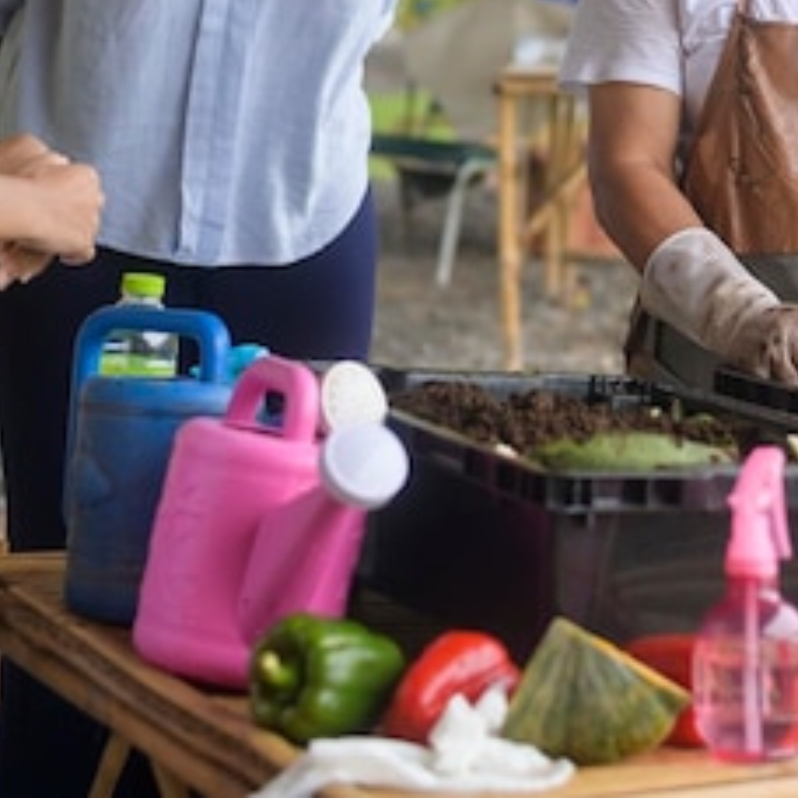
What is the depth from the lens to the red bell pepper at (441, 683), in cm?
201.8
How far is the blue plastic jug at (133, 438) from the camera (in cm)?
229.1
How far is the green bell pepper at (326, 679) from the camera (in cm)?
202.9
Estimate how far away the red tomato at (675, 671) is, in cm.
208.0
